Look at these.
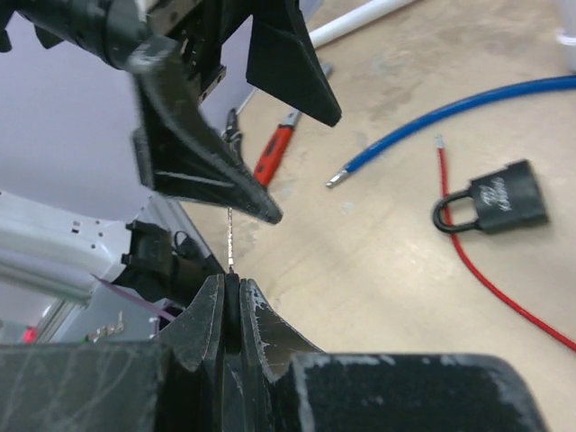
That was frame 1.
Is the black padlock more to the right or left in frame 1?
right
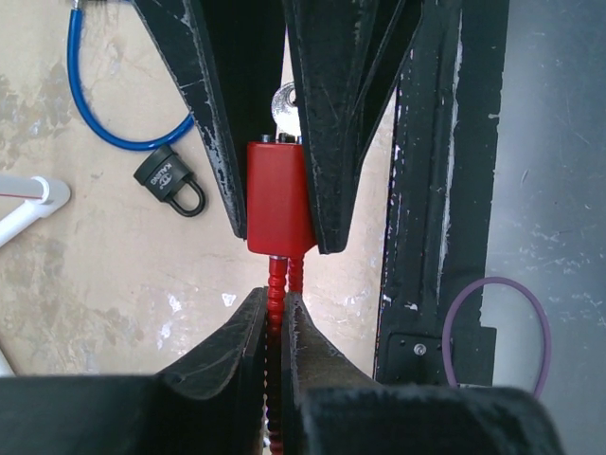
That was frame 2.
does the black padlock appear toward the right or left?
left
